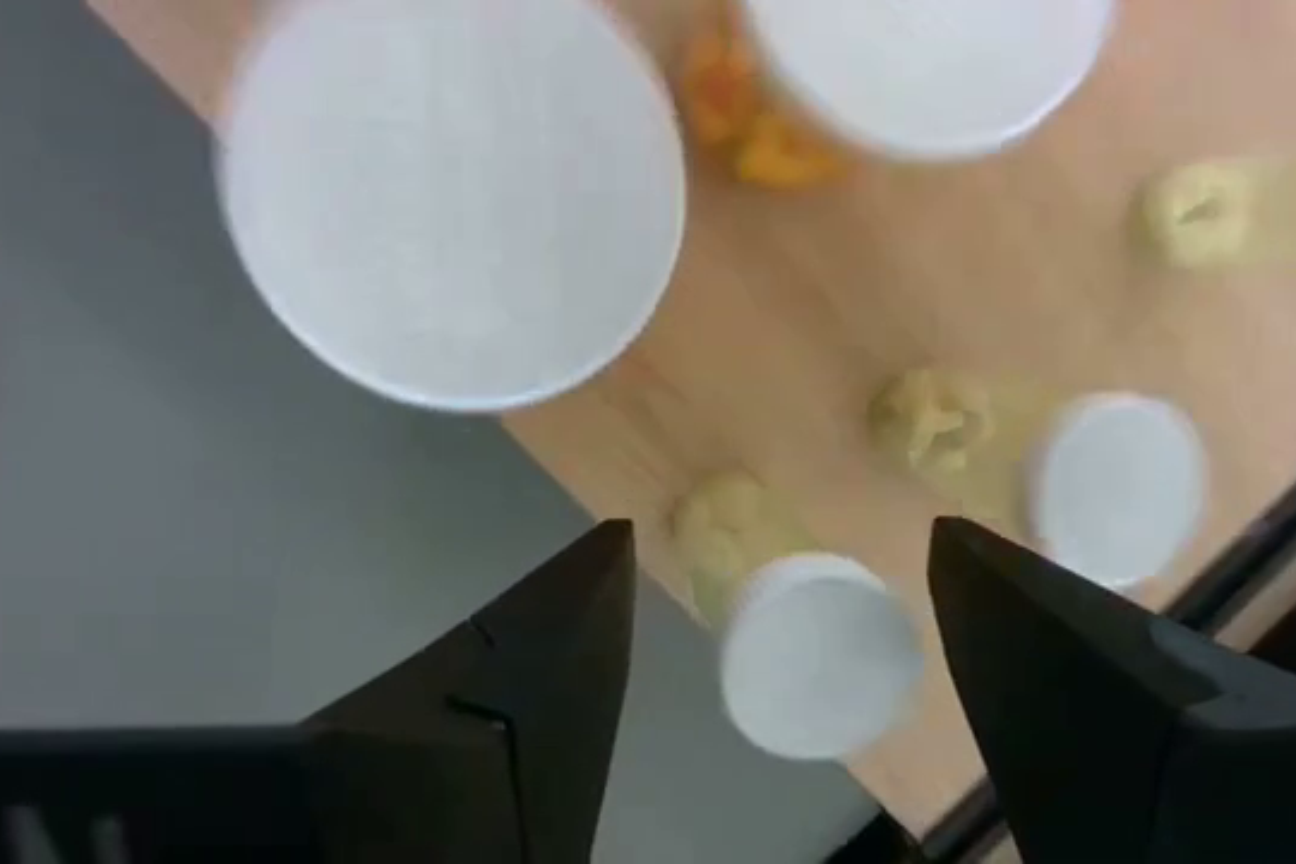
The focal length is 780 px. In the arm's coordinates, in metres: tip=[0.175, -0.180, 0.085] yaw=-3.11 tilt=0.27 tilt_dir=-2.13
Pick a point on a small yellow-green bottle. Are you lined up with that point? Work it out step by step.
Small yellow-green bottle: pixel (822, 654)
Where the gripper would land: (804, 563)
Offset right in the picture: about -0.002 m
Offset up in the picture: about -0.006 m
Picture right, in the arm's axes = (cos(yaw), sin(yaw)) = (cos(-3.11), sin(-3.11)) = (-1.000, -0.032)
Picture up, in the arm's axes = (-sin(yaw), cos(yaw)) = (0.032, -1.000)
Move = offset right * picture right + offset up * picture up = -0.002 * (-1.000, -0.032) + (-0.006) * (0.032, -1.000) = (0.002, 0.006) m
New position = tip + move = (0.175, -0.180) + (0.002, 0.006) = (0.177, -0.174) m
Length of the move = sqrt(0.002^2 + 0.006^2) = 0.006 m
Lined up (within 0.02 m)? 0.006 < 0.02, so yes
